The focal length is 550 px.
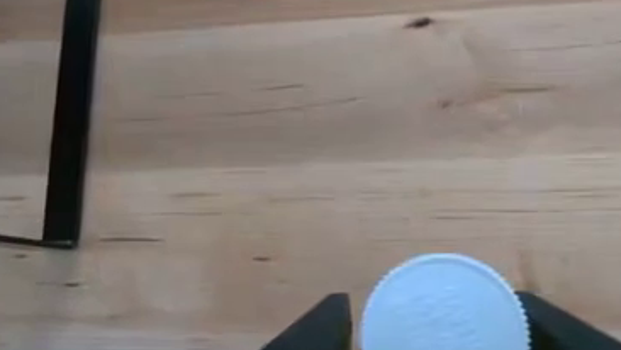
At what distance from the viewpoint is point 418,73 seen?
15.9 centimetres

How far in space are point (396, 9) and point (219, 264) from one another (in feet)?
0.30

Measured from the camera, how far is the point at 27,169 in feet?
0.60

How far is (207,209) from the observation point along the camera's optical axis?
0.17m

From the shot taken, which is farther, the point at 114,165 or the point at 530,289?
the point at 114,165

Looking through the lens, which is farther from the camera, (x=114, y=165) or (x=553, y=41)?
(x=114, y=165)

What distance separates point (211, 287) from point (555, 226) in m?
0.10

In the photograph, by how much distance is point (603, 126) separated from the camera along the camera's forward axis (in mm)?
143

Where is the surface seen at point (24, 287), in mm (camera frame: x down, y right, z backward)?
(34, -84, -173)

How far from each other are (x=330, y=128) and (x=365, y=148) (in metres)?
0.01

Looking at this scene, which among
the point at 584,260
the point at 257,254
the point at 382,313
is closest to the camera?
the point at 382,313

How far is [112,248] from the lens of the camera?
16.9 cm

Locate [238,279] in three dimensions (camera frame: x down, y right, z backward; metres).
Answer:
(0.030, -0.020, -0.157)

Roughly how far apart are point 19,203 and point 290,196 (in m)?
0.09

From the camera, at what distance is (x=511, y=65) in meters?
0.15

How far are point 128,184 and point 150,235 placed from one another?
0.057 feet

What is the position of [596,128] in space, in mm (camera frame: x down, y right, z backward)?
(-13, 78, -143)

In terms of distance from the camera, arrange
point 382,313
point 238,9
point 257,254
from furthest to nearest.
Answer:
point 238,9 > point 257,254 > point 382,313

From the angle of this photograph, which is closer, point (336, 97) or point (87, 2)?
point (336, 97)

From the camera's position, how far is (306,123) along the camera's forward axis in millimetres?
164

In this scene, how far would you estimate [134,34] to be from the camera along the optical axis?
0.609 ft

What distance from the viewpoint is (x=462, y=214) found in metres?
0.15
